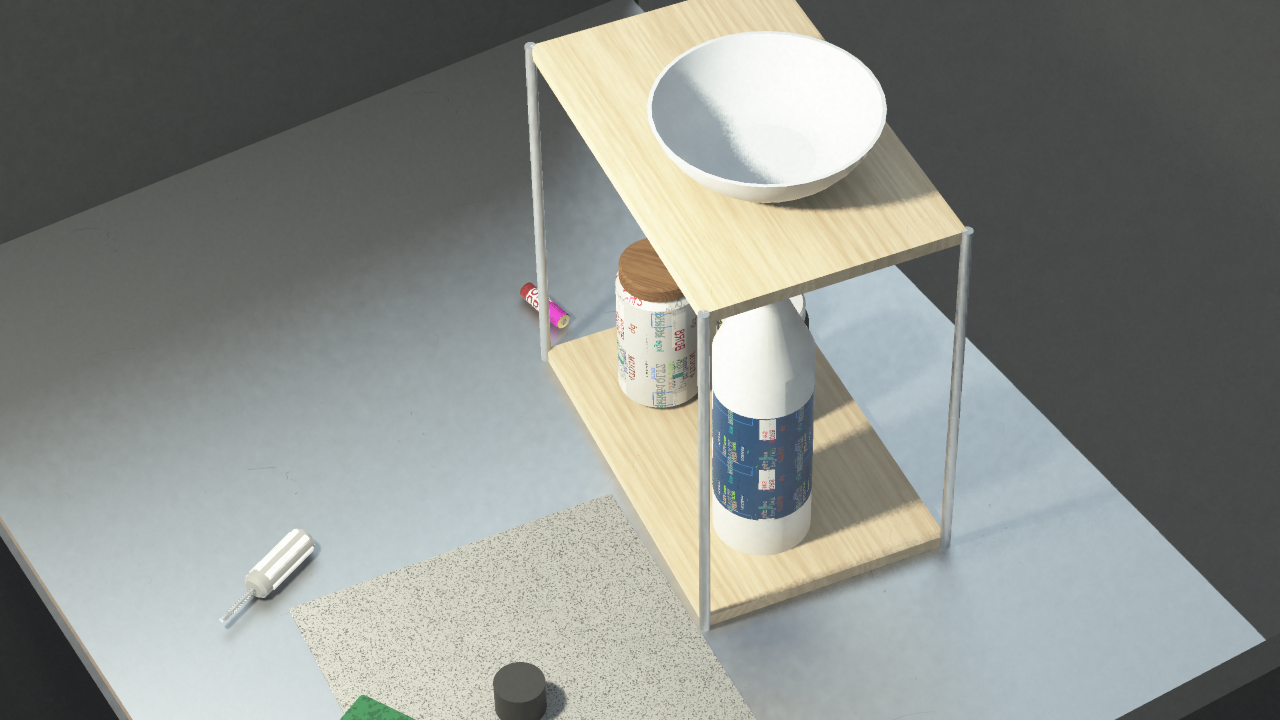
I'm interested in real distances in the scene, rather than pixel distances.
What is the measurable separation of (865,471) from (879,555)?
0.088m

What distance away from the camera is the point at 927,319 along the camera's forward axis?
2.708m

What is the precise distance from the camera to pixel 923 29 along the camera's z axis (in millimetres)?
4454

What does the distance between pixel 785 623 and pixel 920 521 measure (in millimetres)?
141

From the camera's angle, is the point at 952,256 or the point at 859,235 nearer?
the point at 859,235

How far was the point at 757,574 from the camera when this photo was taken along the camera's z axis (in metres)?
2.499

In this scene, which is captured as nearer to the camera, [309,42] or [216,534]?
[216,534]

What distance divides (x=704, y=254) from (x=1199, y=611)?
498mm

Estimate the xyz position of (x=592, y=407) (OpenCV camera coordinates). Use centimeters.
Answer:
(-3.8, 3.8, 262.7)

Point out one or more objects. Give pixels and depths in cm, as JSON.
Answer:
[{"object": "battery", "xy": [554, 308], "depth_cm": 270.4}, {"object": "cap", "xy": [520, 692], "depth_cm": 239.8}]

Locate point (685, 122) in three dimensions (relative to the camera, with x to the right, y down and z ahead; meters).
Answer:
(0.033, -0.170, 2.358)

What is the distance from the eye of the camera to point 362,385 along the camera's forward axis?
104.91 inches

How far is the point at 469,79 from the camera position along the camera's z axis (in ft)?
9.627

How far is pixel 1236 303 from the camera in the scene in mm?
4067

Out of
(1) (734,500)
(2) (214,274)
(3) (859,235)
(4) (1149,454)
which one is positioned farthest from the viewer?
(4) (1149,454)

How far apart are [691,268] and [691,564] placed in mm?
318

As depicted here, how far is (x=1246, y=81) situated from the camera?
4.366 meters

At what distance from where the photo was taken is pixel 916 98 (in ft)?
14.281
